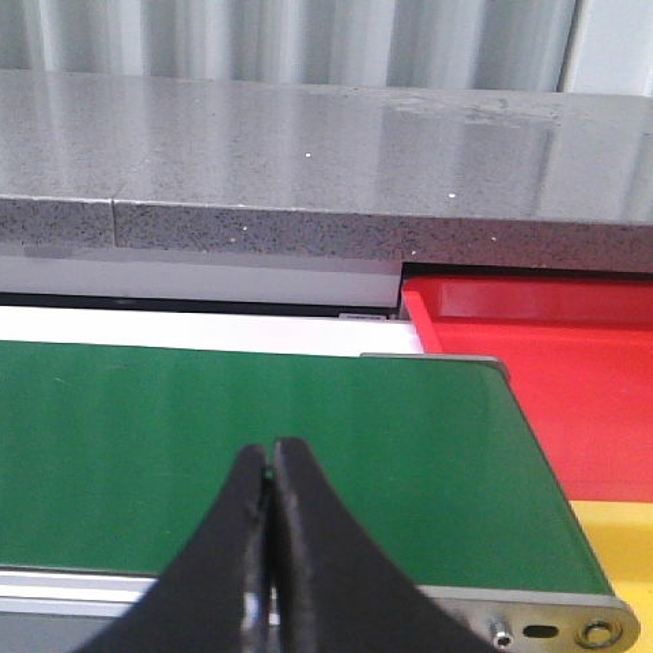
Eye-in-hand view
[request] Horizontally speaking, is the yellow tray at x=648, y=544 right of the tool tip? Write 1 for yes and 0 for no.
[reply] 1
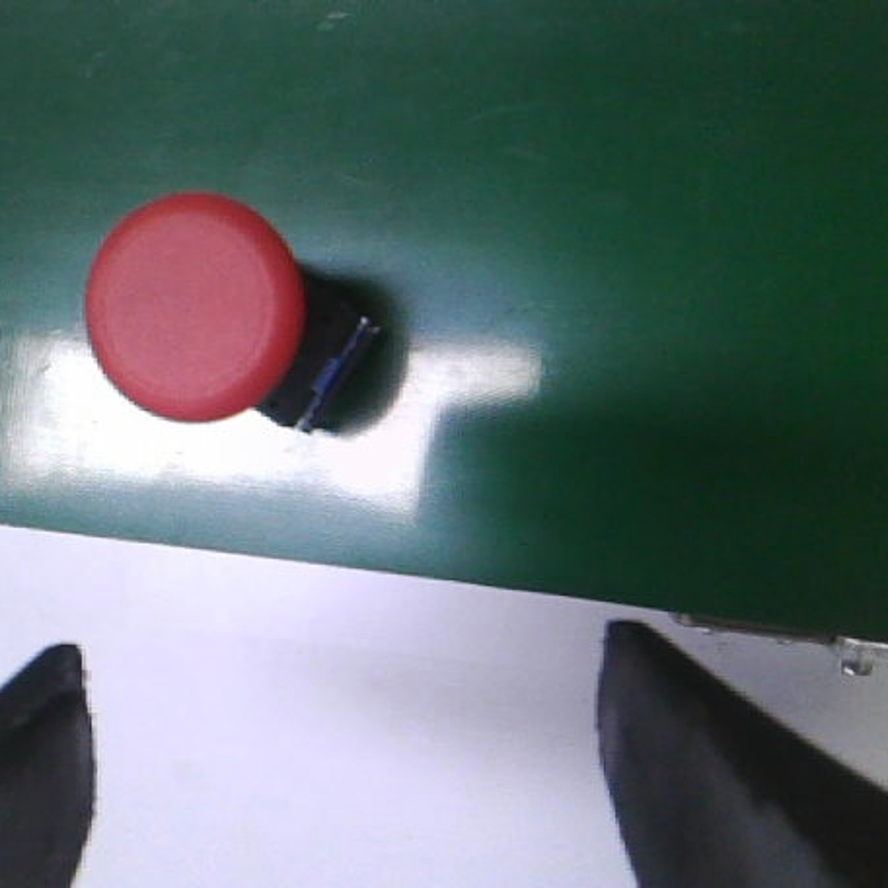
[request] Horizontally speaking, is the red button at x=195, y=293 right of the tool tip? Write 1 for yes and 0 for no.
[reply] 0
